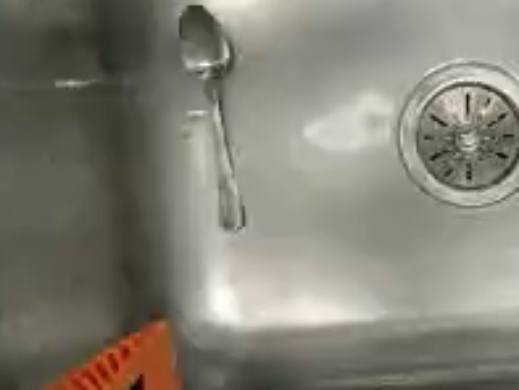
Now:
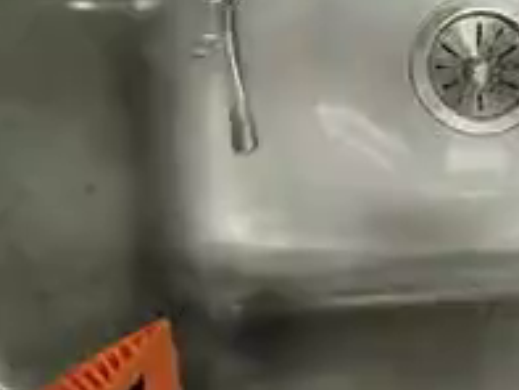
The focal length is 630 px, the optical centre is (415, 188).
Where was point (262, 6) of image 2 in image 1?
[249, 82]
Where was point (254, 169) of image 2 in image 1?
[243, 248]
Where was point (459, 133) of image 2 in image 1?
[449, 204]
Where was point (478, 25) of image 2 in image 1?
[466, 95]
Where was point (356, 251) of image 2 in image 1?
[349, 331]
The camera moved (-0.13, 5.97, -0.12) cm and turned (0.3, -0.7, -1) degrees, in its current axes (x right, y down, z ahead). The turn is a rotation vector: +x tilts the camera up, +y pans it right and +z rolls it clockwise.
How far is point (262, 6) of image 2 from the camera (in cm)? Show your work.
Same point in image 1: (249, 82)
Lens distortion: small
With the camera's turn undone = (249, 82) rotated by (-0.3, 0.7, 1) degrees = (259, 83)
Parallax in y = 83 - 6 = 77 px
Pixels from centre = 83 - 188 = -105 px
Depth = (focal length * move down - pixels from centre * move ahead) / parallax = (630 * 5.97 - (-105) * (-0.12)) / 77 = (3761.1 - 12.6) / 77 = 3748.5 / 77 = 48.7 cm
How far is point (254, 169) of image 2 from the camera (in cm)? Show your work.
Same point in image 1: (243, 248)
Lens distortion: small
With the camera's turn undone = (243, 248) rotated by (-0.3, 0.7, 1) degrees = (250, 248)
Parallax in y = 248 - 169 = 79 px
Pixels from centre = 248 - 188 = 60 px
Depth = (focal length * move down - pixels from centre * move ahead) / parallax = (630 * 5.97 - 60 * (-0.12)) / 79 = (3761.1 - (-7.2)) / 79 = 3768.3 / 79 = 47.7 cm
